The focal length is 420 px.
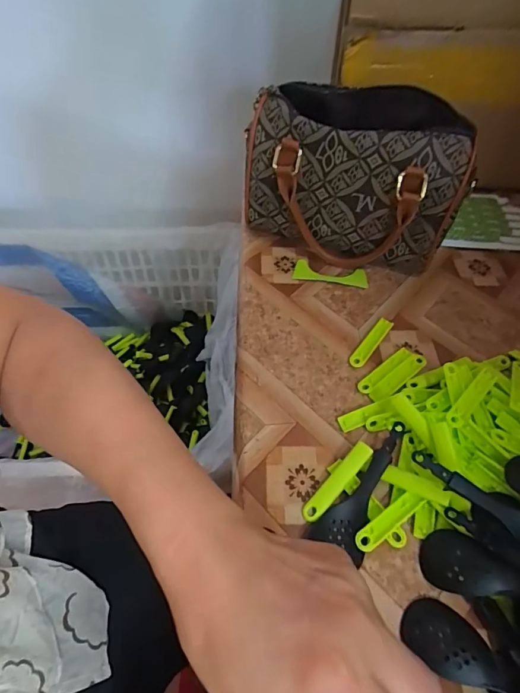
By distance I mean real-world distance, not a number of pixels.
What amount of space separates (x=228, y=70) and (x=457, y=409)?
2.750 ft

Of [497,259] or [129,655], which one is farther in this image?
[497,259]

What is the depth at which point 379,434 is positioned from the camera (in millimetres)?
372

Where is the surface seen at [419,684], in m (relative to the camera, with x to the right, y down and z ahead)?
(0.064, 0.136, 0.168)

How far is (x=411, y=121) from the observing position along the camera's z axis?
0.45 meters

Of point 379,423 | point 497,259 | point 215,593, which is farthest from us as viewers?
point 497,259

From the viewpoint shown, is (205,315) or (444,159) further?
(205,315)

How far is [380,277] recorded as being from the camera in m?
0.50

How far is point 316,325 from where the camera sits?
44.9 cm

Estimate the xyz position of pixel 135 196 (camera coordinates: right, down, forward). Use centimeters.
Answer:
(-38.5, -46.3, 128.6)

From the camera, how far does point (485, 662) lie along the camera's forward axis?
0.844 ft

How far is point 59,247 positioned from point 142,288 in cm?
23.3

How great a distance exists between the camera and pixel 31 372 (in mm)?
245

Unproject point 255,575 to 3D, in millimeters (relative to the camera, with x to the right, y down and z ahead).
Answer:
(-2, 99, 180)

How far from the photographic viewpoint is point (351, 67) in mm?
513

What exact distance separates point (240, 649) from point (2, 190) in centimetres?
142.3

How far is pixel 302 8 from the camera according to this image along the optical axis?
0.68 m

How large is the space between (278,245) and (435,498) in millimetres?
345

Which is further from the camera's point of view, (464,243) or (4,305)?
(464,243)

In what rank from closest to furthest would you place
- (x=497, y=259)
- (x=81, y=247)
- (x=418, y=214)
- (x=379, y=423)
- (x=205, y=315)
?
1. (x=379, y=423)
2. (x=418, y=214)
3. (x=497, y=259)
4. (x=81, y=247)
5. (x=205, y=315)

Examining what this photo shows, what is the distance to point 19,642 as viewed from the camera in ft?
0.98

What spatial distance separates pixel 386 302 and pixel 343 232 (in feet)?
0.31

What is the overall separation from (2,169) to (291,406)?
4.045 feet
